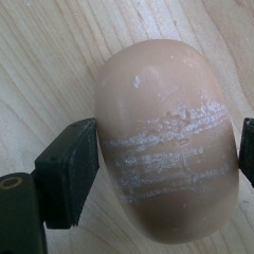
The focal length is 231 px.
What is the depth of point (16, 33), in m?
0.11
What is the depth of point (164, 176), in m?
0.08
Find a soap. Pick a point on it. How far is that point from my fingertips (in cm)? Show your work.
Where the fingertips would meet: at (174, 140), depth ~ 11.2 cm
Soap: at (169, 141), depth ~ 7.8 cm
Forward = object depth - fingertip depth = 7.8 - 11.2 = -3.4 cm
Right of the fingertips ~ -0.4 cm
Down from the fingertips ~ -0.2 cm
Straight-line distance = sqrt(forward**2 + right**2 + down**2) = sqrt((-3.4)**2 + (-0.4)**2 + (-0.2)**2) = 3.4 cm
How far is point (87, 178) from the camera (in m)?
0.08
